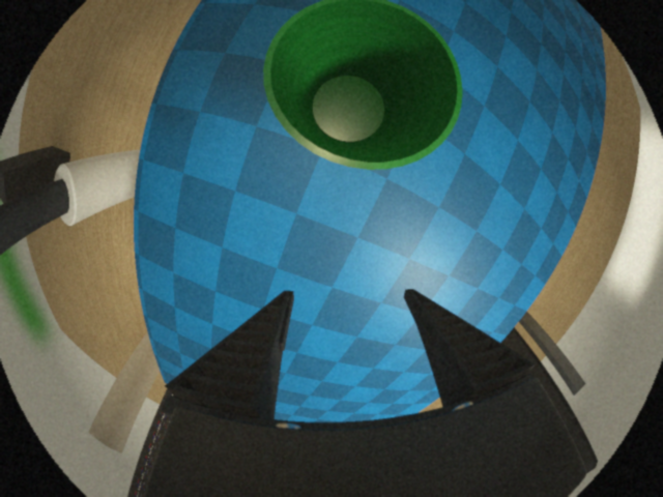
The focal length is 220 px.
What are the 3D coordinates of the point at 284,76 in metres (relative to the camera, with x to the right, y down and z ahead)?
(-0.022, -0.080, 0.077)

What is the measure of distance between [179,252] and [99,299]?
2.50 metres

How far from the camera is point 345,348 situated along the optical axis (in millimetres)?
249

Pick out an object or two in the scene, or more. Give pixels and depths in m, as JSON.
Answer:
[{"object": "cup", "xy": [363, 83], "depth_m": 0.129}]

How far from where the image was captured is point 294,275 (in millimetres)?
201

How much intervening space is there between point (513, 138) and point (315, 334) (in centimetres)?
30.7

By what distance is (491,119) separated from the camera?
0.14 m

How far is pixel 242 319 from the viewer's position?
8.84 inches

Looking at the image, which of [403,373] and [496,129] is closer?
[496,129]

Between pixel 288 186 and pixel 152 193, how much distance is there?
0.14 meters

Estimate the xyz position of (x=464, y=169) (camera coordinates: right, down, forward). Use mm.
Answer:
(120, -71, 161)

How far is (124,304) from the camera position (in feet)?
4.14

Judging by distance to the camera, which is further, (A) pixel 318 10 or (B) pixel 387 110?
(B) pixel 387 110

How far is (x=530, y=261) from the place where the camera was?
8.21 inches

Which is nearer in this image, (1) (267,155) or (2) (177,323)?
(1) (267,155)

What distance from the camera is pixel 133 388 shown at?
36.17 inches

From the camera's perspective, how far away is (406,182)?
0.548 feet

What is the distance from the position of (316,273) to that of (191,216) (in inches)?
5.18
